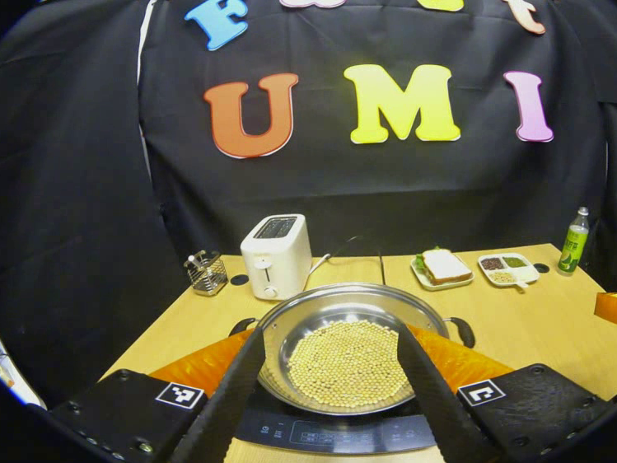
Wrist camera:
- Give me the range from the camera to point (510,77).
- 0.546 m.
- Give me the range from the camera to point (176,357).
- 0.439 m.
- Give me the range from the camera to point (255,318).
- 0.562 m.
